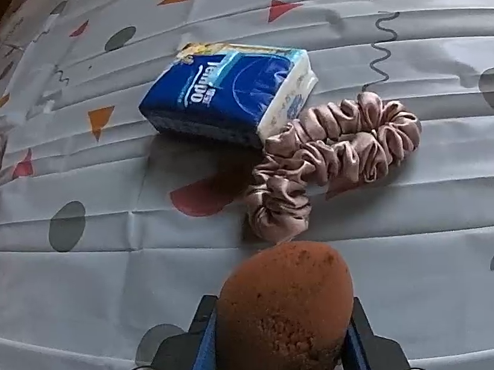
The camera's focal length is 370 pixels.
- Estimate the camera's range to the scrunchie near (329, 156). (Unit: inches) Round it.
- 5 inches
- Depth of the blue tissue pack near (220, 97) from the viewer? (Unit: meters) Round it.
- 0.16 meters
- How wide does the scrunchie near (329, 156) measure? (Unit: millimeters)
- 36 millimeters
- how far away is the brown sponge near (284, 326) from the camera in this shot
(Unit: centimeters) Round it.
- 9 centimeters
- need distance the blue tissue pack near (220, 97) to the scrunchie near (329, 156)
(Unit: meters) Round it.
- 0.06 meters
